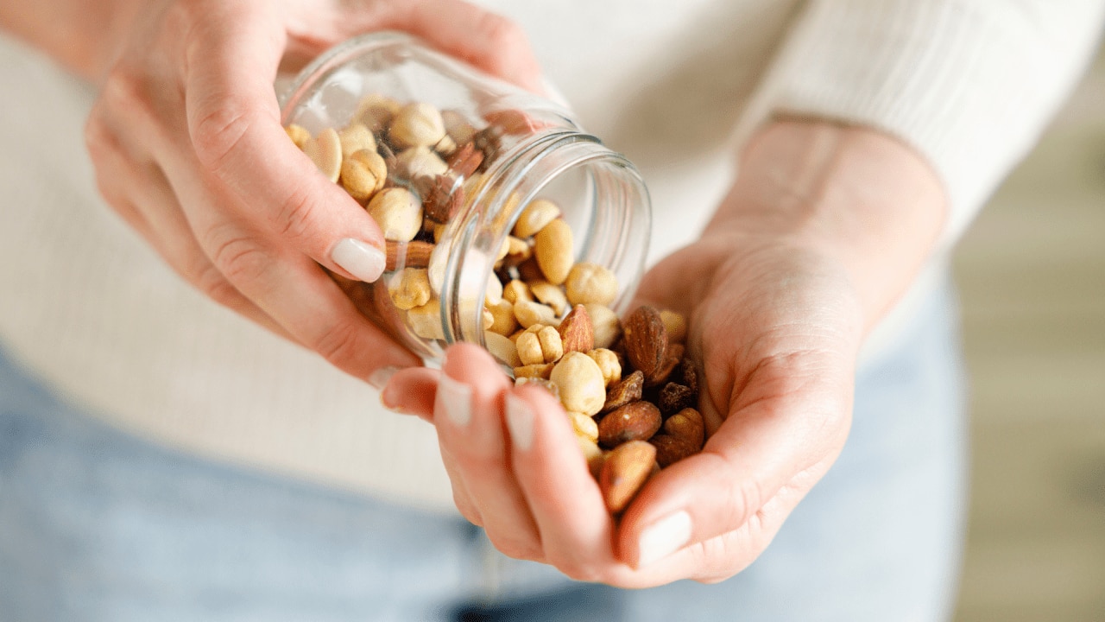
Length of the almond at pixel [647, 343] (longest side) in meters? 0.02m
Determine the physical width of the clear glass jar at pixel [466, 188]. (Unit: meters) 0.08m
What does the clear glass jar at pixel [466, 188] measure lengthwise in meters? 0.11m
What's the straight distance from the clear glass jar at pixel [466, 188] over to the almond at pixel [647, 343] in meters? 0.07m
